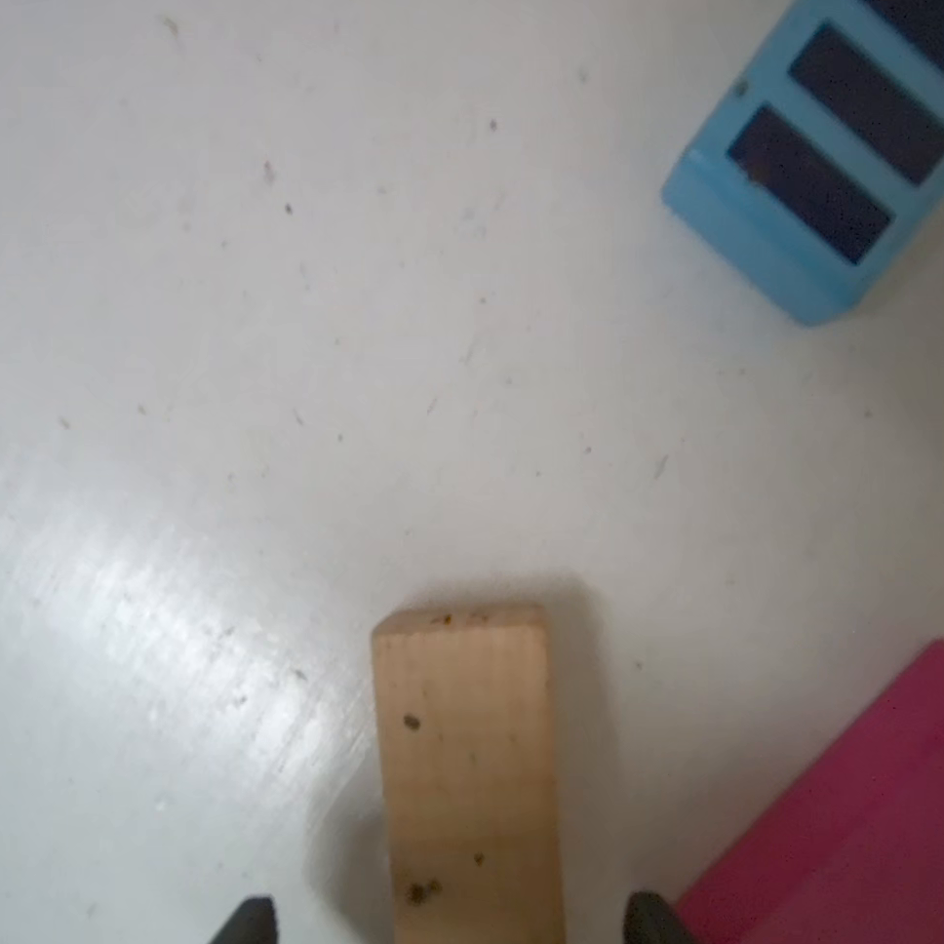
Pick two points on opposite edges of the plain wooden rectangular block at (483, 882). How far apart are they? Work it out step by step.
Real size ~ 2.4 cm
Opposite edges: (392, 887), (561, 878)
Size in the image = sqrt((561 - 392)**2 + (887 - 878)**2) = 169 px
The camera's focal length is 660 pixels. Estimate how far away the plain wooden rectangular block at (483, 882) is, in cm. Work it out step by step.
Depth = focal length * real size / size in the image = 660 * 2.4 / 169 = 9.4 cm
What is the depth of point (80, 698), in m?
0.11
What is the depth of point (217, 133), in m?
0.10
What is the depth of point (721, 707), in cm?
10.4
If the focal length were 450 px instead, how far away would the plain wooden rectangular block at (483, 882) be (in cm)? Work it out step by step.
Depth = focal length * real size / size in the image = 450 * 2.4 / 169 = 6.4 cm
